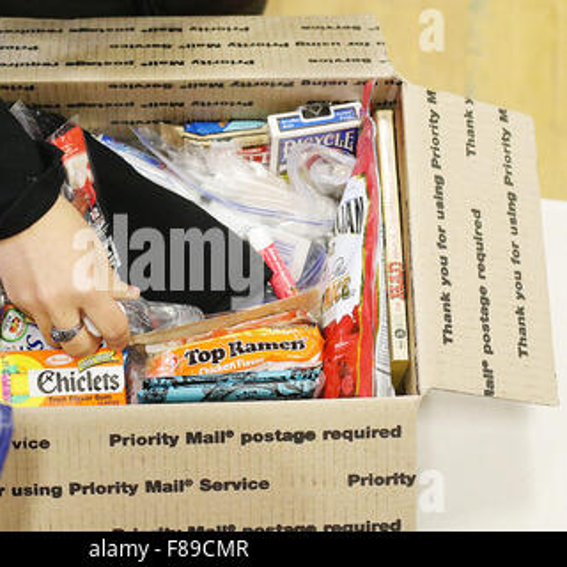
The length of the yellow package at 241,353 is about 5.5 inches.
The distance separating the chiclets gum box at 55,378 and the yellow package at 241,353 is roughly 5.8 inches.
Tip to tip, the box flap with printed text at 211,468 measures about 11.4 inches.
